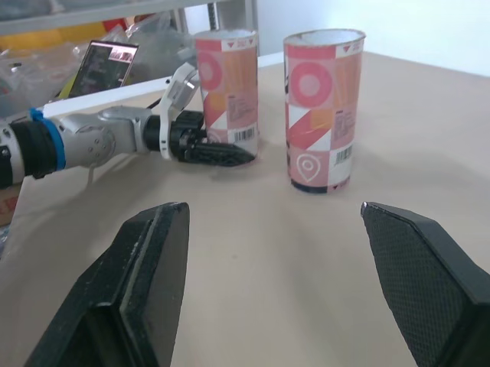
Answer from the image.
depth at the tubes: 0.258 metres.
gripper opening for the tubes: 0.063 metres.
